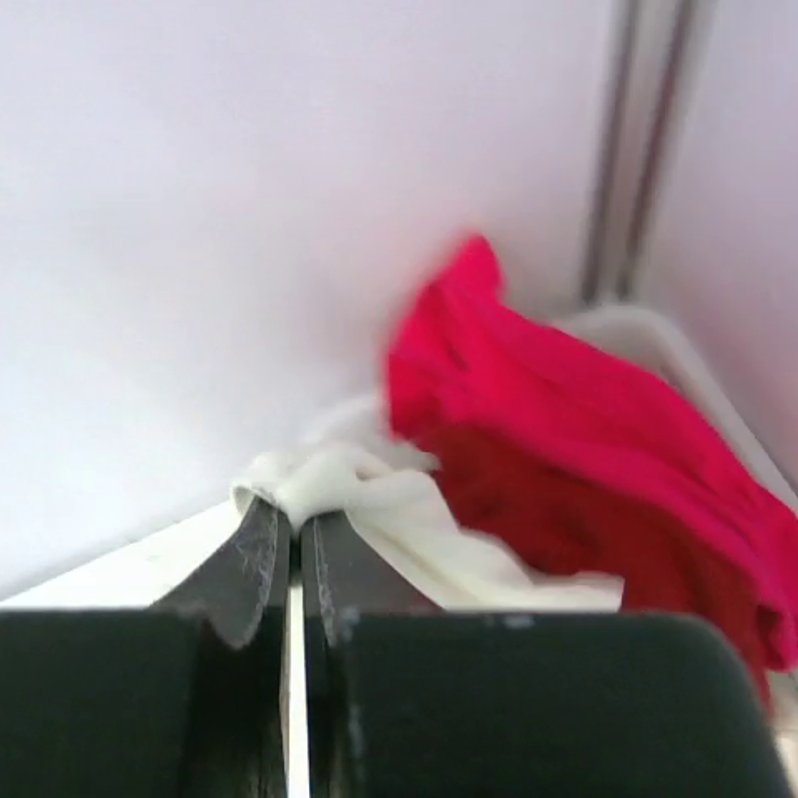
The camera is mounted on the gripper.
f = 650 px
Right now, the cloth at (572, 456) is 11 in from the gripper tips.
